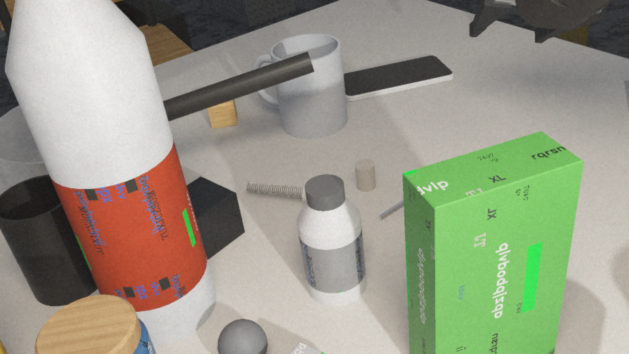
Along the viewing direction, how far away is the block @ [223, 114]? In m, please. Answer in a sentence.
=> From the viewpoint of this photo, the block @ [223, 114] is 0.769 m away.
What's the z-distance of the bolt @ [276, 189] from the camera? In m, please. Answer in a sentence.
=> The range from the camera to the bolt @ [276, 189] is 0.633 m.
Which is farther away in this picture, the point at [289, 97] or the mug @ [44, 242]? Answer in a sentence.
=> Of the point at [289, 97] and the mug @ [44, 242], the one sitting further away is the point at [289, 97].
Tell me how far into the scene the cap @ [365, 175] sits, measured from the camera. In m, please. Answer in a sentence.
=> The camera sees the cap @ [365, 175] at a depth of 0.621 m.
